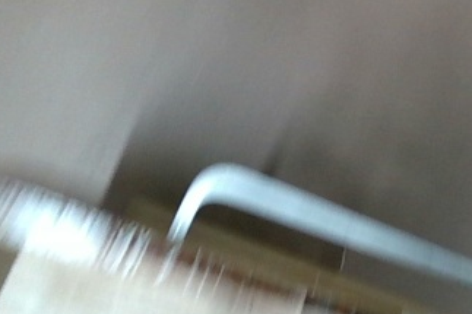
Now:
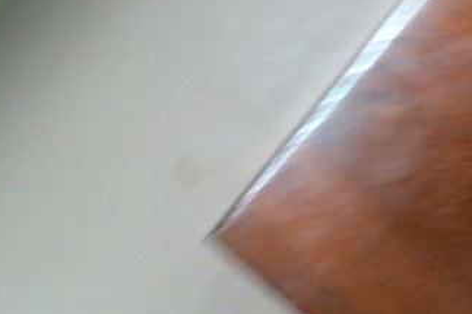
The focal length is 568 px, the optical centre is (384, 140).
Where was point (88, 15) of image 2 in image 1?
out of view
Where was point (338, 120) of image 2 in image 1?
out of view
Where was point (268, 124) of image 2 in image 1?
out of view
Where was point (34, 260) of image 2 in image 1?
out of view
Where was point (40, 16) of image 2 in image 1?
out of view
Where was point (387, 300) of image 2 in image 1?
out of view
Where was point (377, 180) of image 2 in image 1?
out of view
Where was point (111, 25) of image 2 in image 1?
out of view
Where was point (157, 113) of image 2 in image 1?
out of view
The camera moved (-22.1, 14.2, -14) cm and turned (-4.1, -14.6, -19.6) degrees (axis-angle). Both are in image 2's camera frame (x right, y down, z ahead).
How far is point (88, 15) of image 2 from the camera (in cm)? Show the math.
Match in image 1: out of view, so can't triangulate
Estimated depth: about 58.4 cm
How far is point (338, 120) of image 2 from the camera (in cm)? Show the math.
Match in image 1: out of view, so can't triangulate
Estimated depth: about 37.8 cm
